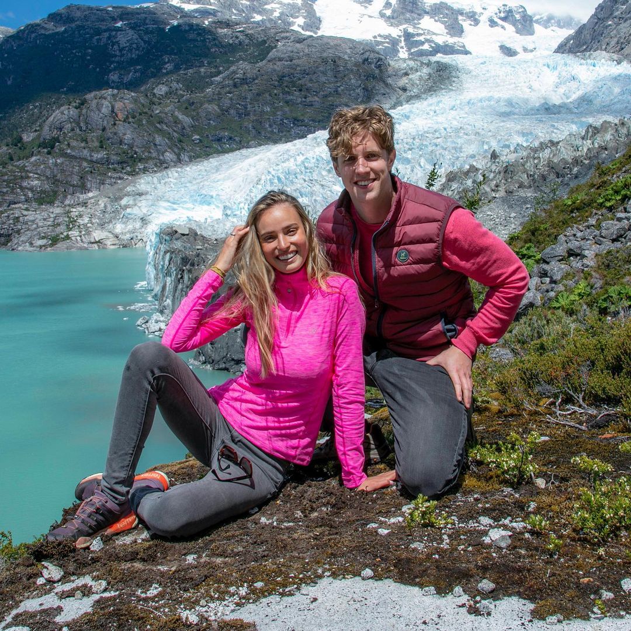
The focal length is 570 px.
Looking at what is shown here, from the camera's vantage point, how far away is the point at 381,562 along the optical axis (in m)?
1.84

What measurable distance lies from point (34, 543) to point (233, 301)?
1218 millimetres

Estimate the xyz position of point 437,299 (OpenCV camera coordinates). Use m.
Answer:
(0.58, -0.08, 2.71)

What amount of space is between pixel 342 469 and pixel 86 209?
4600cm

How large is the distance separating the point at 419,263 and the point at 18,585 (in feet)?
6.45

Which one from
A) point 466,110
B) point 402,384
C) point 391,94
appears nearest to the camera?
point 402,384

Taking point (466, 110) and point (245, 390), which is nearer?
point (245, 390)

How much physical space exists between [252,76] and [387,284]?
69.4m

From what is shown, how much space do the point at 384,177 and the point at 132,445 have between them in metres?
1.54

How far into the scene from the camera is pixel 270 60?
7094 centimetres

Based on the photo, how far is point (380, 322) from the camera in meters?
2.81

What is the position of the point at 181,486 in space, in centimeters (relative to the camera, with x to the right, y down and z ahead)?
(-53, 68, 228)

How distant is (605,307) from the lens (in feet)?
16.9

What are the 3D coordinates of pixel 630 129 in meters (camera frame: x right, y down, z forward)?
(8.60, -5.09, 15.66)

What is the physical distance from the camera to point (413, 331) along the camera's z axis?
275 centimetres

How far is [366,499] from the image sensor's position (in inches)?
94.3

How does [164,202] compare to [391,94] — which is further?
[391,94]

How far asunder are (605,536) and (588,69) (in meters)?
33.8

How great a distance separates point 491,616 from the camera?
4.99 ft

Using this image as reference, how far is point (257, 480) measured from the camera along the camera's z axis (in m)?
2.37

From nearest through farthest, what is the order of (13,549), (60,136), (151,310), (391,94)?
(13,549) < (151,310) < (391,94) < (60,136)

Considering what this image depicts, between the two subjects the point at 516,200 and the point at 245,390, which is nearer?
the point at 245,390

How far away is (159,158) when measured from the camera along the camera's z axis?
55.8 m
